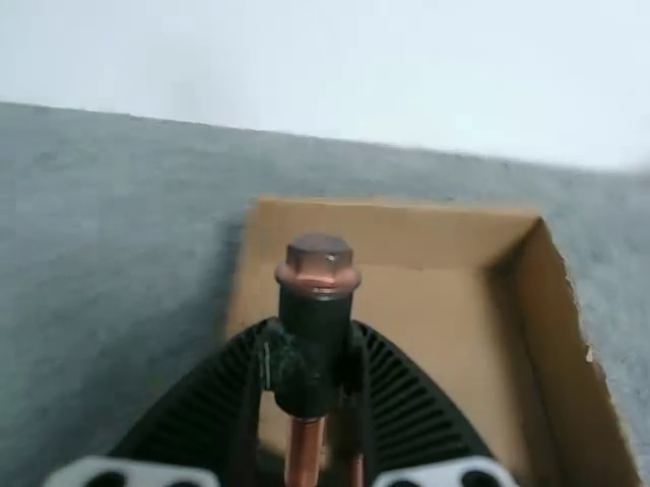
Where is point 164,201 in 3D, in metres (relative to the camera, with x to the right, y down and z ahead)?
(-0.118, -0.029, 0.315)

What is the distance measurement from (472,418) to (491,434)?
0.42 inches

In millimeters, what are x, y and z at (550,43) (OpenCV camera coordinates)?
(138, -129, 295)

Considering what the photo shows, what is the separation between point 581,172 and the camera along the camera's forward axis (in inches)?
14.36

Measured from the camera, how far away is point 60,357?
23.5 cm

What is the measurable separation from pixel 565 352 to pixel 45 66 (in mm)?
398

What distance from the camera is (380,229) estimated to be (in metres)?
0.256

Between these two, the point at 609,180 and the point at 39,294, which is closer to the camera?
the point at 39,294

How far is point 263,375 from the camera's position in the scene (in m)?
0.109

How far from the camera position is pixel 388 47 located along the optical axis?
0.308 meters

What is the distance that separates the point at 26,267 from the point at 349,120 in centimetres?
23.6

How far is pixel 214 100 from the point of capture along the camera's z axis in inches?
13.86

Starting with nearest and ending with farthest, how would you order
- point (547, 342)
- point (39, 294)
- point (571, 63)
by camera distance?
point (547, 342) < point (39, 294) < point (571, 63)

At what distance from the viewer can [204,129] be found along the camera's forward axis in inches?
14.66

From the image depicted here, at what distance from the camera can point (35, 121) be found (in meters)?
0.366

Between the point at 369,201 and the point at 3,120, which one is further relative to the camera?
the point at 3,120

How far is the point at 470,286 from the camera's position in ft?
0.917

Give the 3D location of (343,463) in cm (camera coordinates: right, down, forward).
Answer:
(0.3, 9.5, 20.0)

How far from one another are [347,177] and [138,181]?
5.93 inches

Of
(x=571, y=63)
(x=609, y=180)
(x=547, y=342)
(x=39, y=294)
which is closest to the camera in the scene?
(x=547, y=342)

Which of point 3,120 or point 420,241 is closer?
point 420,241

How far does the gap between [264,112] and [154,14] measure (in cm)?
9.6

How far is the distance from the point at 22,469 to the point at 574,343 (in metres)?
0.253
